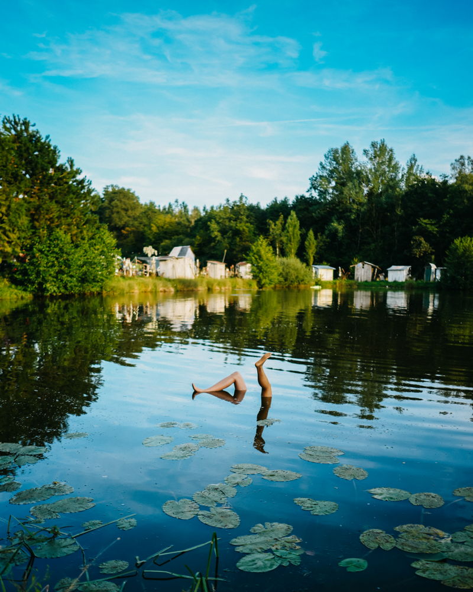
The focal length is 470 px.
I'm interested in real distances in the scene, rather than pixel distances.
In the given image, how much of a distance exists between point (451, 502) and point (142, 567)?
3.14 meters

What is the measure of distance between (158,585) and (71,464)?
2.60 m

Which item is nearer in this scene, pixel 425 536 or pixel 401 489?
pixel 425 536

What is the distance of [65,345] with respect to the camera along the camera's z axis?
14602 mm

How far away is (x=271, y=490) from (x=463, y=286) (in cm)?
5764

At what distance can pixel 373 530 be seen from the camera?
13.6ft

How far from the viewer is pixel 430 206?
7606 centimetres

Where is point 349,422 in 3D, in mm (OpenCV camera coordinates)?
(1832, 2043, 7613)

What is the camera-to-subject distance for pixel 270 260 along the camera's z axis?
57.3m

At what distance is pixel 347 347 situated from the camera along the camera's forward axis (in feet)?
49.7

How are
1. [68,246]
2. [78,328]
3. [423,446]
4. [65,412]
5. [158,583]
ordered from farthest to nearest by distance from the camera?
1. [68,246]
2. [78,328]
3. [65,412]
4. [423,446]
5. [158,583]

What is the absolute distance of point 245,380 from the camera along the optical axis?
1072 cm

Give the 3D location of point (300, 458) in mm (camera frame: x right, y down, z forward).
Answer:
(809, 2066, 5988)

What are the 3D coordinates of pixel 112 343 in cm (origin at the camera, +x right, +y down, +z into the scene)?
(-407, 157, 1547)

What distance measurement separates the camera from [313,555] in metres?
3.90

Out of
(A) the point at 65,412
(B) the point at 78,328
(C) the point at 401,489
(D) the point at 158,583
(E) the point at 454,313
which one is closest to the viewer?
(D) the point at 158,583

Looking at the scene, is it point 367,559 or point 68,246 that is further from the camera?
point 68,246

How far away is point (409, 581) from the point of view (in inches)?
141

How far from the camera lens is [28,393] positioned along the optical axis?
897cm

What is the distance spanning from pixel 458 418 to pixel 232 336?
33.9 feet

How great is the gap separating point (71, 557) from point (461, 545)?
10.5ft

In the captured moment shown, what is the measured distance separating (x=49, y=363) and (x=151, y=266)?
48.3m
